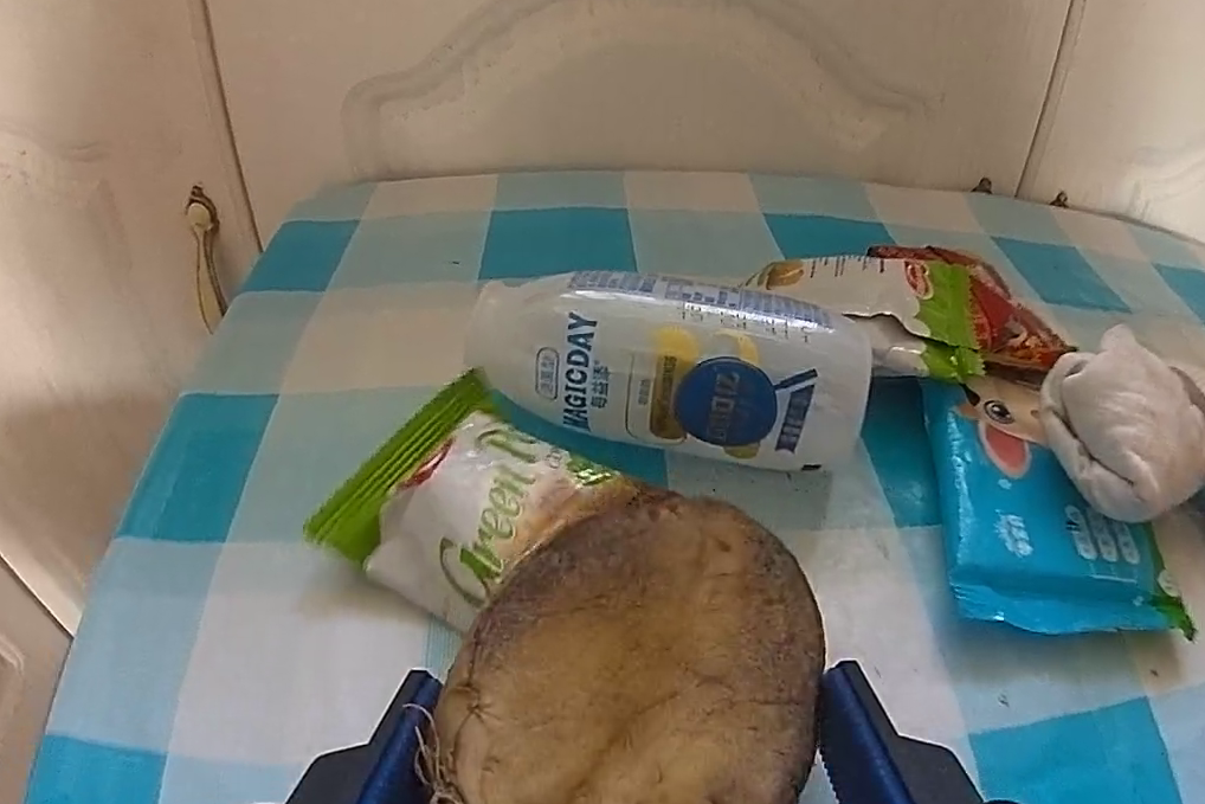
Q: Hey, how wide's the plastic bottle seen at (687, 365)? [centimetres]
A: About 4.0 centimetres
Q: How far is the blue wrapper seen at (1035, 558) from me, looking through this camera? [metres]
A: About 0.151 metres
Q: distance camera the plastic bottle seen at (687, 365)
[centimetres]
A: About 15.7 centimetres
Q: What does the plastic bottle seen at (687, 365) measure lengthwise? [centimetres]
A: About 9.4 centimetres
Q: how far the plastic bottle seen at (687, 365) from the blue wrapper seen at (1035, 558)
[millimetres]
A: About 93 millimetres
